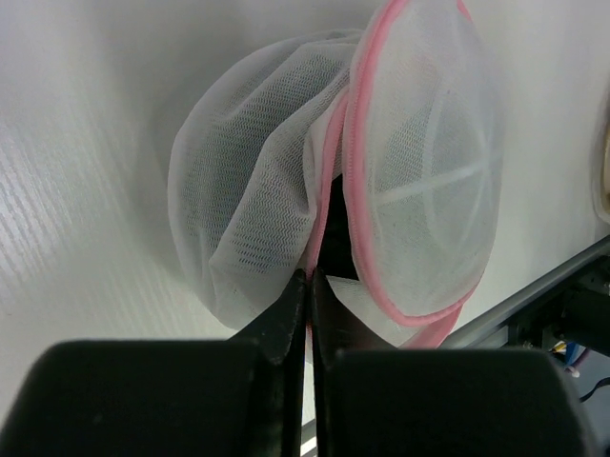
Estimate depth: pixel (23, 232). [mm] Roughly is fine. Write numbers in words.
One hundred sixty-two millimetres
Depth estimate for pixel (75, 138), please. [mm] Roughly is fine. Write numbers in words.
One hundred sixty-five millimetres
Compare the depth of pixel (398, 100) and pixel (438, 313); which is closer to the camera?
Pixel (398, 100)
Depth estimate for pixel (416, 218), please. [mm] Roughly is fine. Write numbers in words.
One hundred fifty millimetres
Guess how far pixel (240, 158) is from the lens. [mm] Roughly is fine. Write numbers in words.
One hundred forty-nine millimetres
How far does the camera sit from pixel (346, 101) (mm)? Roughly is fine. Write numbers in words.
One hundred thirty millimetres
How far off is pixel (398, 100) from pixel (438, 313) (mm)? Roughly is fine. Write numbers in words.
One hundred two millimetres
What is the Euclidean distance between pixel (75, 138) and pixel (240, 158) (mm)? Roughly is fine. Write numbers in words.
Seventy-nine millimetres
